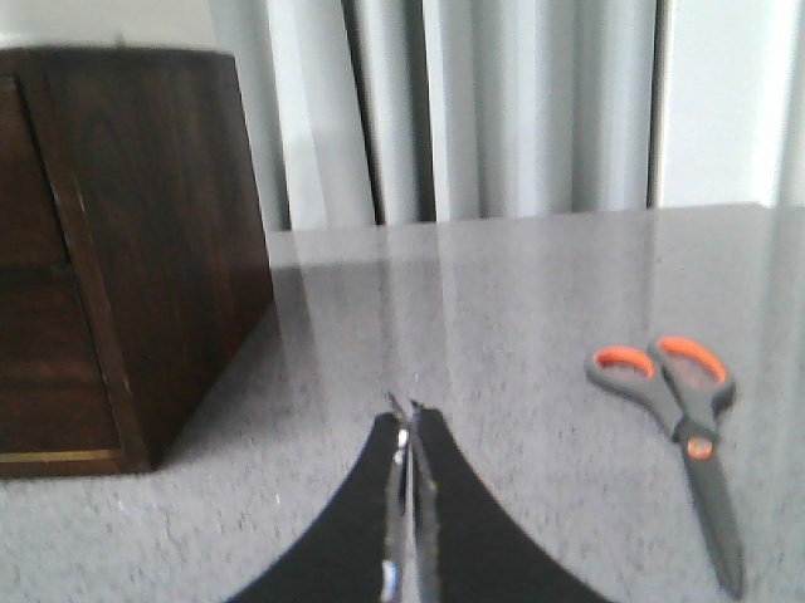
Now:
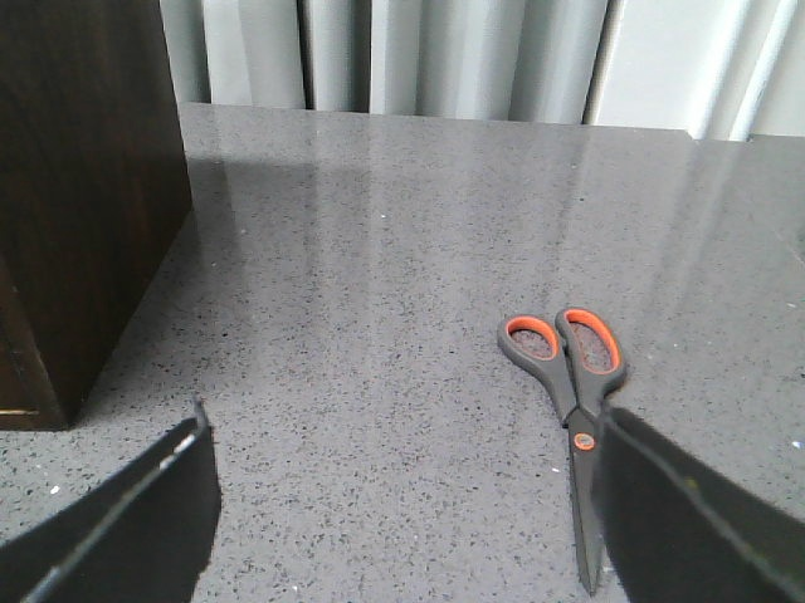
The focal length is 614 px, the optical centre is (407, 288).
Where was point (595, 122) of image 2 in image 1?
[660, 205]
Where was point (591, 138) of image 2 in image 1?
[659, 217]
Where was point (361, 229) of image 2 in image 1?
[434, 301]
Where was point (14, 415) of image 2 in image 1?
[101, 459]
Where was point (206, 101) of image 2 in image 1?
[287, 228]
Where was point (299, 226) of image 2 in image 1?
[374, 304]
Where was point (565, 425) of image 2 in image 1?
[674, 437]
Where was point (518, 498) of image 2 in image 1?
[632, 509]
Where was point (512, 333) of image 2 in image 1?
[601, 365]
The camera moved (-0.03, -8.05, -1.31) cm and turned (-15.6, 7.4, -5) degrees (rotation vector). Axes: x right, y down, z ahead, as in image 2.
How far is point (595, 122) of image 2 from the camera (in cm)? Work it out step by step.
Same point in image 1: (660, 205)
Lens distortion: small
Without the rotation = (660, 205) rotated by (15.6, -7.4, 5) degrees = (599, 52)
Parallax in y = 52 − 122 = -70 px
Pixels from centre = 52 − 288 = -236 px
Depth = (focal length × move down − pixels from centre × move ahead) / parallax = (614 × (-8.05) − (-236) × (-1.31)) / (-70) = (-4942.7 − 309.16) / (-70) = -5251.86 / (-70) = 75.0 cm
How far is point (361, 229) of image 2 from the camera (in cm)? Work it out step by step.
Same point in image 1: (434, 301)
Lens distortion: small
Without the rotation = (434, 301) rotated by (15.6, -7.4, 5) degrees = (360, 129)
Parallax in y = 129 − 229 = -100 px
Pixels from centre = 129 − 288 = -159 px
Depth = (focal length × move down − pixels from centre × move ahead) / parallax = (614 × (-8.05) − (-159) × (-1.31)) / (-100) = (-4942.7 − 208.29) / (-100) = -5150.99 / (-100) = 51.5 cm
